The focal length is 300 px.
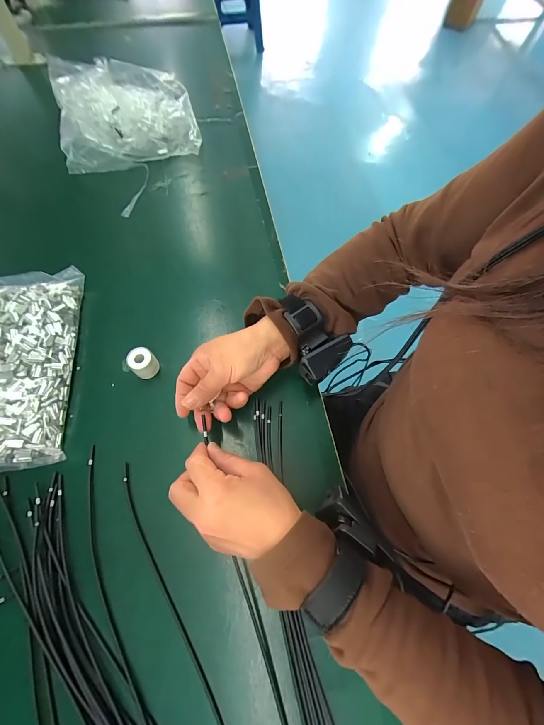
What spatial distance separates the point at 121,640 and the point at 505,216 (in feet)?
1.576

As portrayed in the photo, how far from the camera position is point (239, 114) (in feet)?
1.923

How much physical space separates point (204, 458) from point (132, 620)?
0.195m

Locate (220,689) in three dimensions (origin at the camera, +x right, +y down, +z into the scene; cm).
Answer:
(-4.6, 29.3, 26.6)

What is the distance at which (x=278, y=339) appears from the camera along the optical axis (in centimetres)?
31.2

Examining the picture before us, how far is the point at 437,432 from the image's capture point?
204 millimetres

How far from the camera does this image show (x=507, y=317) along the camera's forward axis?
163 mm

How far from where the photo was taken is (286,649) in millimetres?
283

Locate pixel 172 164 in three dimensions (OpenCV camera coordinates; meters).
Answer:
(-0.177, -0.354, 0.531)

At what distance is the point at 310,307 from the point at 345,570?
9.19 inches

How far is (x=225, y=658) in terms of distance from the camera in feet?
0.908

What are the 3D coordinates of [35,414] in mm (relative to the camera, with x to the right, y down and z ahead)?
(-264, 59, 333)

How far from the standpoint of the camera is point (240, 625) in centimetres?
29.0

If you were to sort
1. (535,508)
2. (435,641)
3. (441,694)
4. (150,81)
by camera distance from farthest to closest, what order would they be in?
1. (150,81)
2. (435,641)
3. (441,694)
4. (535,508)

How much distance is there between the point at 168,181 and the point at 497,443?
58.6 cm

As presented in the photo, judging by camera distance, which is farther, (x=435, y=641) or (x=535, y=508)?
(x=435, y=641)

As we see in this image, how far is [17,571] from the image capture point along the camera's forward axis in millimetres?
291

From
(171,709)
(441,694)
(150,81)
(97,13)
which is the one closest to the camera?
(441,694)

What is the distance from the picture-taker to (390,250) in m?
0.317

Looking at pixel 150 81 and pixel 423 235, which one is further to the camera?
pixel 150 81

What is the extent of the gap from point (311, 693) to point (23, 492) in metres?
0.349

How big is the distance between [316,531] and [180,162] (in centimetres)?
61.2

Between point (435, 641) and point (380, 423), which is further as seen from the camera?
point (380, 423)
